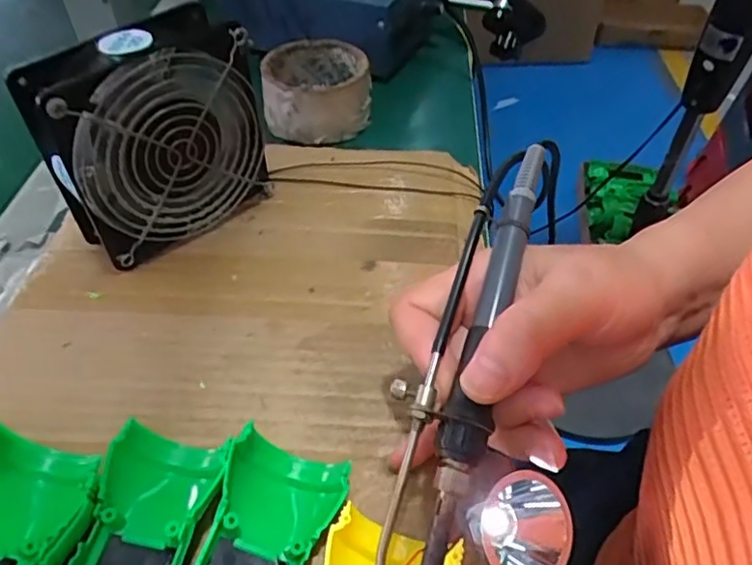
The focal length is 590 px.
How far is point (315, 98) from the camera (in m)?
0.46
